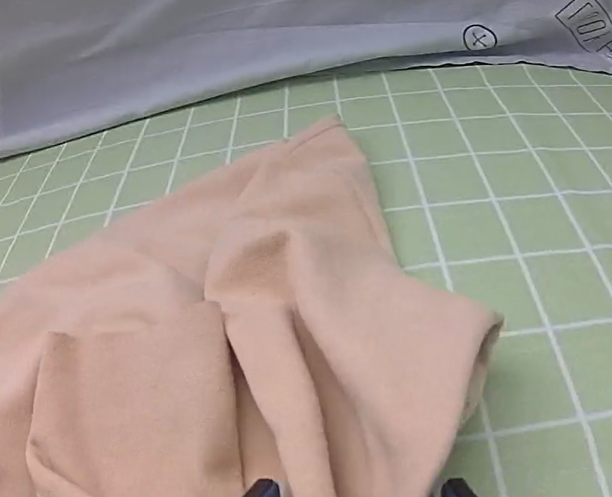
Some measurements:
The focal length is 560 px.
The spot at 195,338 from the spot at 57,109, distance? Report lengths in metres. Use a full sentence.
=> The distance separating the spot at 195,338 and the spot at 57,109 is roughly 0.372 m.
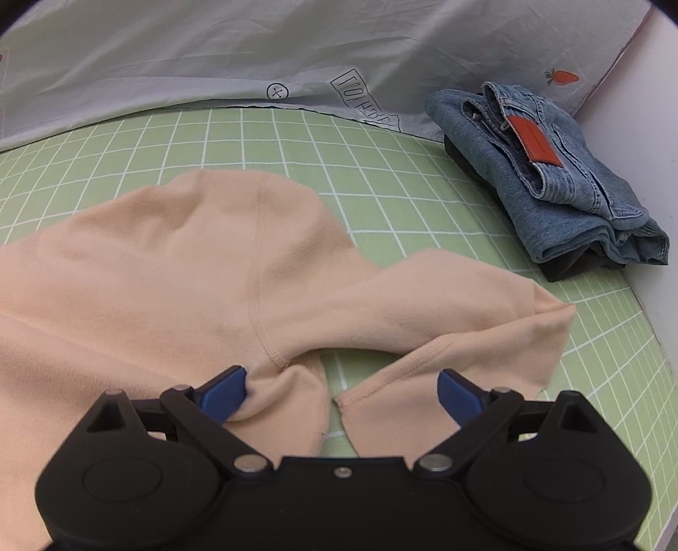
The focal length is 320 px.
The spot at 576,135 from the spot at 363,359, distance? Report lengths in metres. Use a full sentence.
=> The distance separating the spot at 576,135 and the spot at 363,359 is roughly 0.426 m.
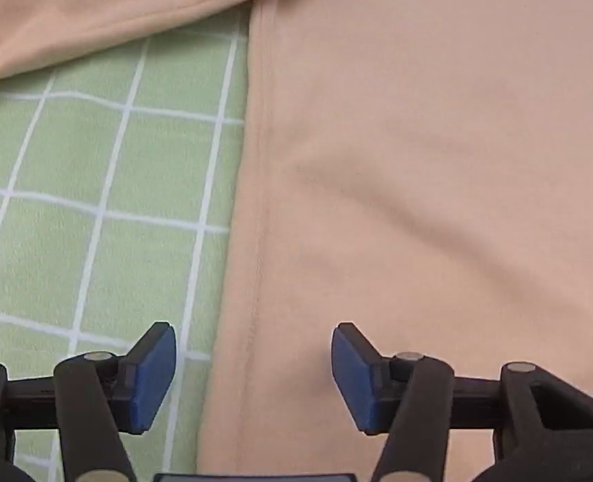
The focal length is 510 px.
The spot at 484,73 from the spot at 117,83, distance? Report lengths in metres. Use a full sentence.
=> The distance separating the spot at 484,73 and the spot at 117,83 is roughly 0.177 m.
